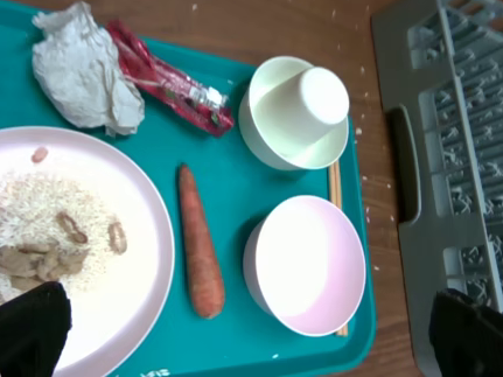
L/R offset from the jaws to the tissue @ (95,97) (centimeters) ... left: 12.3
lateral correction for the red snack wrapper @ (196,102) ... left
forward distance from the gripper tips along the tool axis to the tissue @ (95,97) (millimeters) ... 222
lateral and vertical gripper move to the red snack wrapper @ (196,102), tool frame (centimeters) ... left: 4.8 / down: 2.3
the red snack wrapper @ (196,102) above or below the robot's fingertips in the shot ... above
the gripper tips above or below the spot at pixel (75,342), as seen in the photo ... above
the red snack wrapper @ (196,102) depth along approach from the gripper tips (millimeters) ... 254
